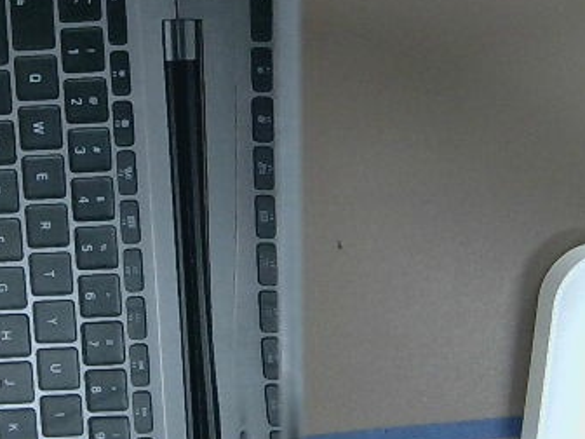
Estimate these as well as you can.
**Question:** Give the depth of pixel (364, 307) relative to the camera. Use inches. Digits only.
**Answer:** 14.4

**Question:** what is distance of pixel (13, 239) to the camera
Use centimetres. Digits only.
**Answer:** 33.1

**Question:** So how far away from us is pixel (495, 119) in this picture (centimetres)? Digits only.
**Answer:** 36.2

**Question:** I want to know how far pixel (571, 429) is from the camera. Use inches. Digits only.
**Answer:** 15.0

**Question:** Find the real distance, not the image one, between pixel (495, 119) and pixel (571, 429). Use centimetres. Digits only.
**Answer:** 14.3

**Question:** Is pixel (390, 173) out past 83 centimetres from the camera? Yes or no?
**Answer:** No

